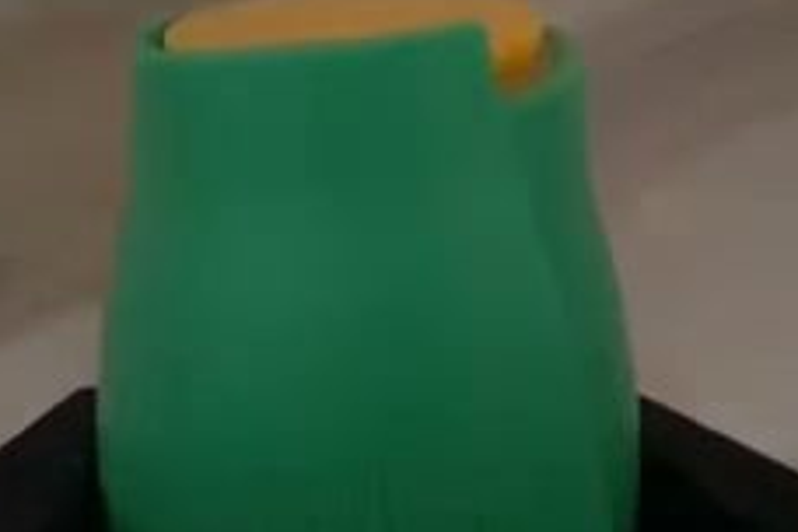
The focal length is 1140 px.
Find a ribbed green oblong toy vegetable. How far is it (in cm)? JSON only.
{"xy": [369, 404], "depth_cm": 7.5}
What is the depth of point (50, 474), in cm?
8.5
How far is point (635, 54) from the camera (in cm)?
16.7
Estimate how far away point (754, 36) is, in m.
0.17
